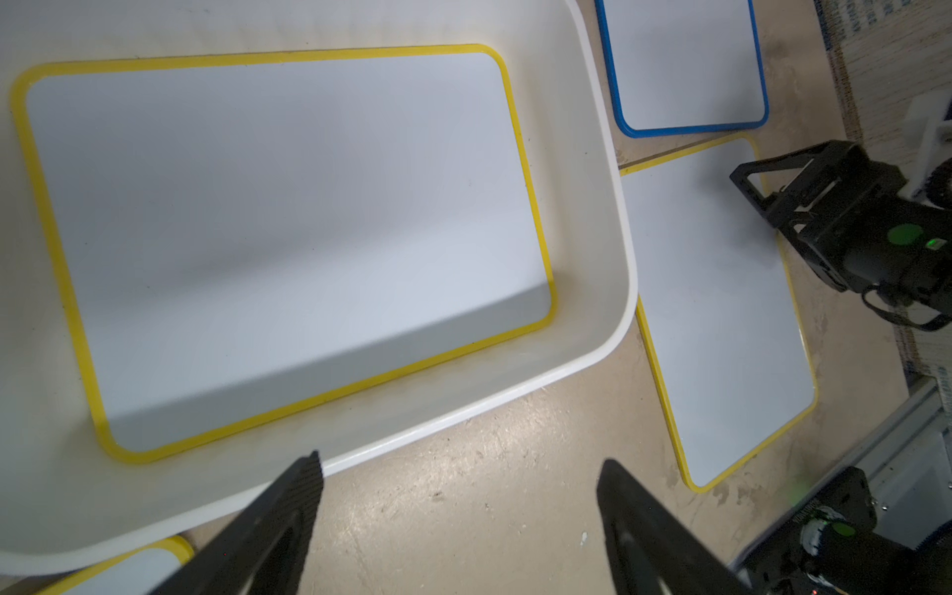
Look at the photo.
**If this photo were flipped left-to-right, on which side would the blue-framed whiteboard located at (682, 48) appear, left or right?**
Left

**Someone directly in front of the camera, looking back at it, wants to face the yellow-rimmed whiteboard located at (719, 317). Should they turn left or right?**
Left

